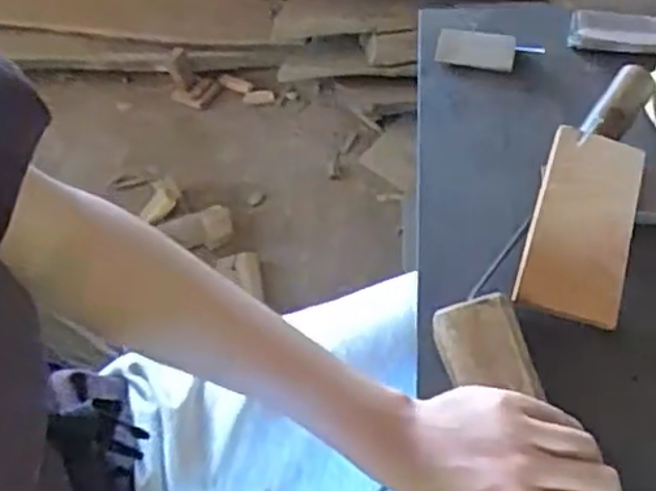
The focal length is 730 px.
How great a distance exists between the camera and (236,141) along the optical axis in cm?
161.2

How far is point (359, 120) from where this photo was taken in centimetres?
158.0

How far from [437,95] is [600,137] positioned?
0.178m

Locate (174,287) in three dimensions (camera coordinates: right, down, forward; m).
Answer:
(-0.084, 0.020, 0.453)

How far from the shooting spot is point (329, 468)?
0.526 metres

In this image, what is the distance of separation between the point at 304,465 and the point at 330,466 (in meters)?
0.019

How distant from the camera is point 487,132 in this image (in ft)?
2.000

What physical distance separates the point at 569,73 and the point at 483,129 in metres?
0.095

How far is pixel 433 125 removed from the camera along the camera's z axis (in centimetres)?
62.6

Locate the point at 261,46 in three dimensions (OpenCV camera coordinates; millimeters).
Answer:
(-144, -446, 1635)

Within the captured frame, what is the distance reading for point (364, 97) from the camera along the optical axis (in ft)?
4.882

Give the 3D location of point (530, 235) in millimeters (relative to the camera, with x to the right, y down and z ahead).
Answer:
(139, -7, 493)

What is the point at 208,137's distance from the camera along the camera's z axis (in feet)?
5.357

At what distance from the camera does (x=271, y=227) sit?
1.519 metres

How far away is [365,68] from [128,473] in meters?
1.139

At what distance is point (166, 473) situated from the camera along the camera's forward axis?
497 mm
